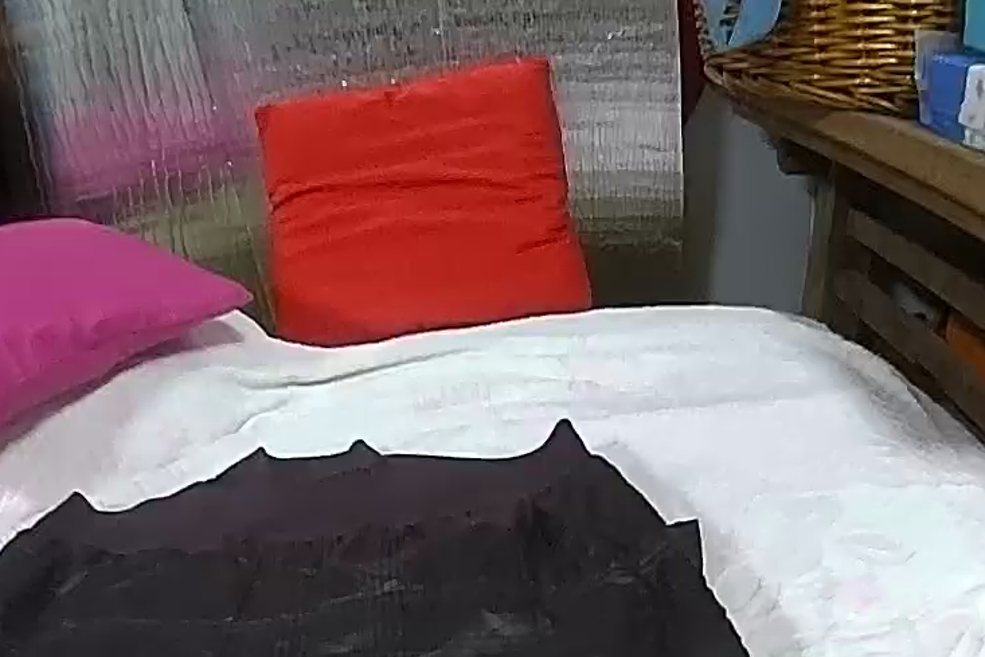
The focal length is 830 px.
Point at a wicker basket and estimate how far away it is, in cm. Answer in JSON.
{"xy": [839, 2], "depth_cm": 65.3}
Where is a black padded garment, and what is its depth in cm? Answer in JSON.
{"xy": [328, 646], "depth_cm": 45.4}
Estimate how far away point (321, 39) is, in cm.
107.3
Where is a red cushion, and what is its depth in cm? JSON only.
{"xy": [422, 203], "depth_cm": 103.6}
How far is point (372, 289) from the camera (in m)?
1.007
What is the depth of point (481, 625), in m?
0.457
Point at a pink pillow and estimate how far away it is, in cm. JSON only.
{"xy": [6, 324], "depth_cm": 71.7}
